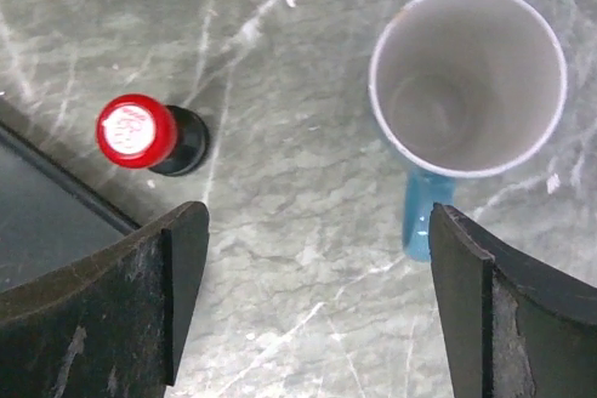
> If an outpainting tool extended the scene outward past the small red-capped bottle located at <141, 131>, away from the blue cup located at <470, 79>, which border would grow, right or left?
Left.
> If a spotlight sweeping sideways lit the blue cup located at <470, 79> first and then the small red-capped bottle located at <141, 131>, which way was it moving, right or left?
Left.
